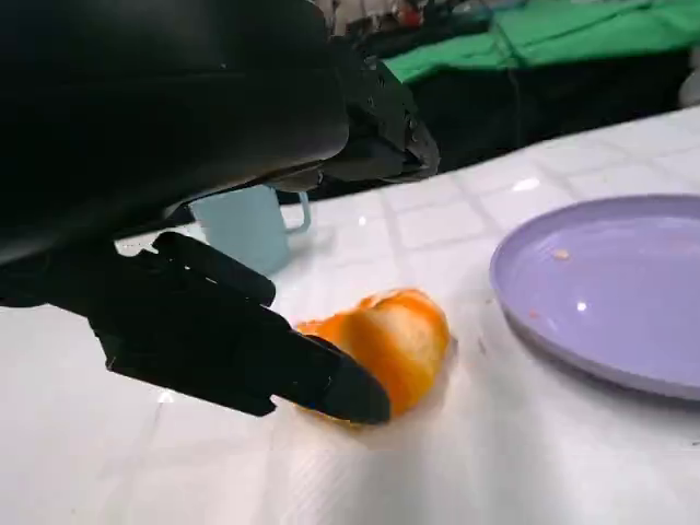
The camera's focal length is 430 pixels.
Query: Find the distance between the plate at (613, 295) and the camera. Report lengths in cm. Roughly is fine.
Result: 27cm
Query: Find the distance between the roll at (399, 339) and the camera. Report lengths in cm. Roughly is fine.
Result: 23cm
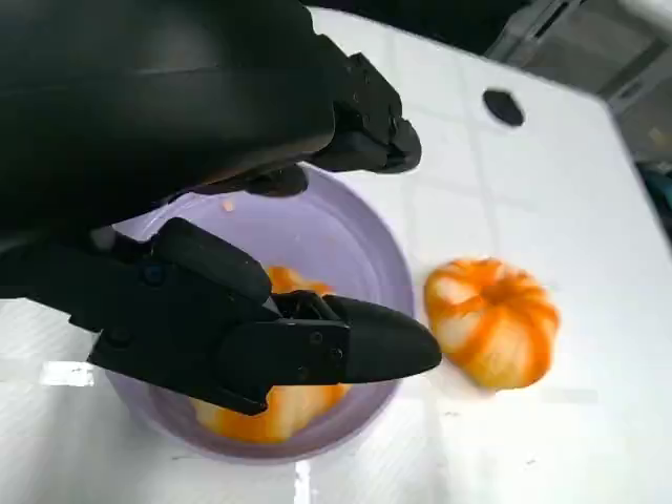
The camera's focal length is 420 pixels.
Query: Find the distance between the plate at (390, 264) and the camera. Report lengths in cm. Roughly is fine.
Result: 30cm
Query: Find the distance between the surface at (582, 108) and the camera. Report lengths in cm. Roughly is fine.
Result: 53cm
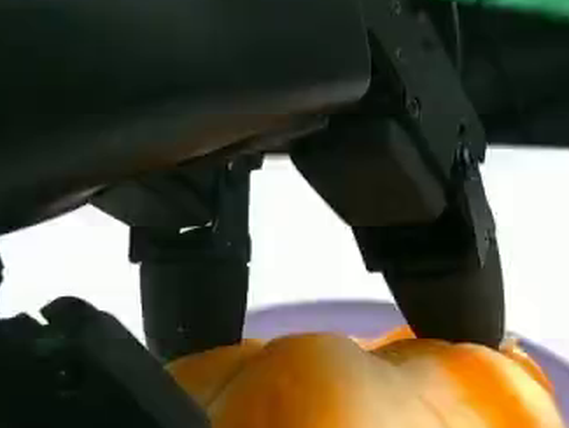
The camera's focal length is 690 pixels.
Query: Find the distance between the surface at (277, 263) and the camera. Report lengths in cm. Roughly is fine.
Result: 36cm
Query: Find the distance between the surface at (104, 21) and the camera. Report lengths in cm. Roughly is fine.
Result: 7cm
